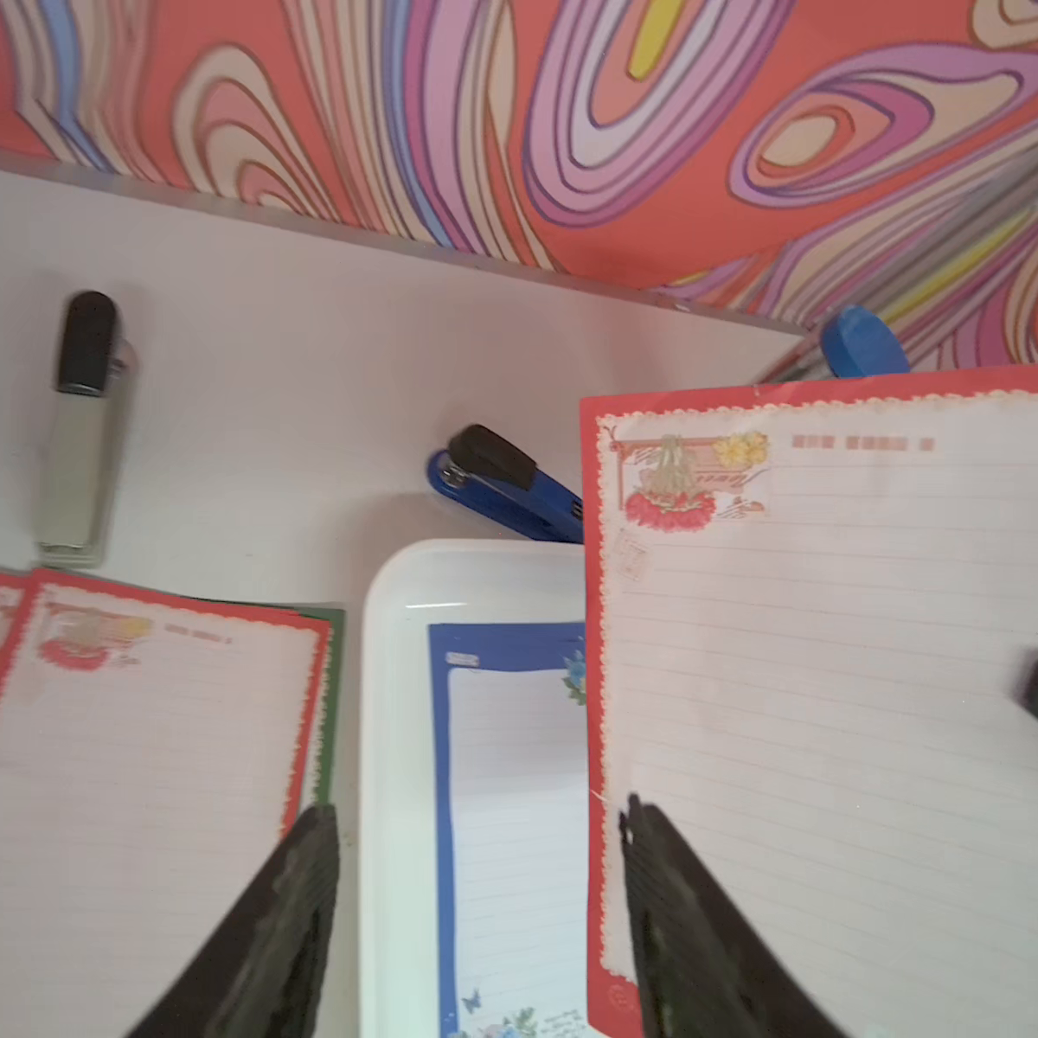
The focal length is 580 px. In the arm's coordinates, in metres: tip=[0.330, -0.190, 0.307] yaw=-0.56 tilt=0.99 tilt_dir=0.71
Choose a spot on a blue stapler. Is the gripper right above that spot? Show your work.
Blue stapler: at (498, 490)
Where the gripper would land: (271, 822)
Error right in the picture ≈ 0.135 m
Error up in the picture ≈ 0.214 m
Picture right, in the arm's axes = (cos(yaw), sin(yaw)) = (cos(-0.56), sin(-0.56)) = (0.847, -0.531)
Picture up, in the arm's axes = (-sin(yaw), cos(yaw)) = (0.531, 0.847)
Move = error right × picture right + error up × picture up = 0.135 × (0.847, -0.531) + 0.214 × (0.531, 0.847) = (0.228, 0.110) m
Target = tip + move = (0.330, -0.190) + (0.228, 0.110) = (0.558, -0.080) m
Distance to move = √(0.228² + 0.110²) = 0.253 m
Lined up (within 0.02 m)? 0.253 ≥ 0.02, so no
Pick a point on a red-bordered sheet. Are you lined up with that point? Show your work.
Red-bordered sheet: at (883, 673)
Where the gripper would land: (271, 822)
Error right in the picture ≈ 0.153 m
Error up in the picture ≈ 0.040 m
Picture right, in the arm's axes = (cos(yaw), sin(yaw)) = (cos(-0.56), sin(-0.56)) = (0.847, -0.531)
Picture up, in the arm's axes = (-sin(yaw), cos(yaw)) = (0.531, 0.847)
Move = error right × picture right + error up × picture up = 0.153 × (0.847, -0.531) + 0.040 × (0.531, 0.847) = (0.151, -0.047) m
Target = tip + move = (0.330, -0.190) + (0.151, -0.047) = (0.481, -0.237) m
Distance to move = √(0.151² + (-0.047)²) = 0.158 m
Lined up (within 0.02 m)? 0.158 ≥ 0.02, so no
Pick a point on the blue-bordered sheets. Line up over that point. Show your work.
Blue-bordered sheets: at (515, 810)
Where the gripper would land: (271, 822)
Error right in the picture ≈ 0.156 m
Error up in the picture ≈ 0.006 m
Picture right, in the arm's axes = (cos(yaw), sin(yaw)) = (cos(-0.56), sin(-0.56)) = (0.847, -0.531)
Picture up, in the arm's axes = (-sin(yaw), cos(yaw)) = (0.531, 0.847)
Move = error right × picture right + error up × picture up = 0.156 × (0.847, -0.531) + 0.006 × (0.531, 0.847) = (0.135, -0.078) m
Target = tip + move = (0.330, -0.190) + (0.135, -0.078) = (0.465, -0.268) m
Distance to move = √(0.135² + (-0.078)²) = 0.156 m
Lined up before the move (within 0.02 m)? 0.156 ≥ 0.02, so no
